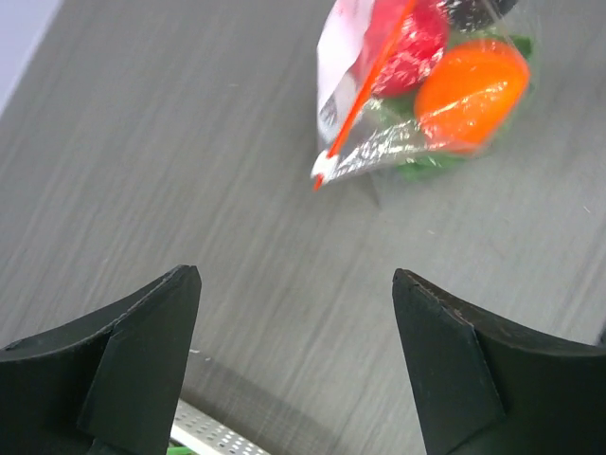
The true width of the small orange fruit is 0.077 metres.
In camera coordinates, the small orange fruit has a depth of 0.221 metres.
